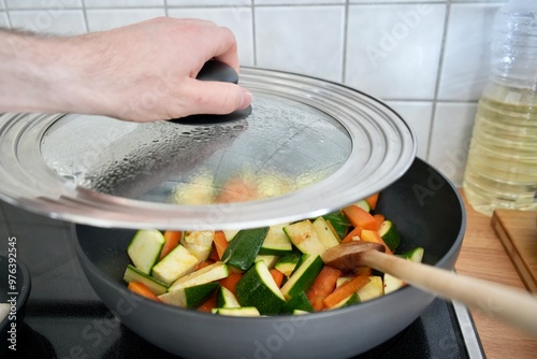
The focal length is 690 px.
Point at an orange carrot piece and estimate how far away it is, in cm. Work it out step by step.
Location: (345, 290)
Endpoints: (323, 304), (367, 275)
Size in the image = sqrt((367 - 323)^2 + (304 - 275)^2) = 53 px
Actual size ≈ 3.5 cm
Depth = focal length * actual size / size in the image = 690 * 3.5 / 53 = 45.6 cm
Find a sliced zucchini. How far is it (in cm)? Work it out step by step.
Location: (201, 276)
Endpoints: (168, 288), (227, 268)
Size in the image = sqrt((227 - 168)^2 + (288 - 268)^2) = 62 px
Actual size ≈ 4.2 cm
Depth = focal length * actual size / size in the image = 690 * 4.2 / 62 = 46.7 cm
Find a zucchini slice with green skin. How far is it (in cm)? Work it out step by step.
Location: (190, 295)
Endpoints: (162, 301), (217, 287)
Size in the image = sqrt((217 - 162)^2 + (301 - 287)^2) = 57 px
Actual size ≈ 3.7 cm
Depth = focal length * actual size / size in the image = 690 * 3.7 / 57 = 44.8 cm
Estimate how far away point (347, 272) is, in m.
0.473
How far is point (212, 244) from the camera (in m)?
0.508
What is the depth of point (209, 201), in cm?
38.0
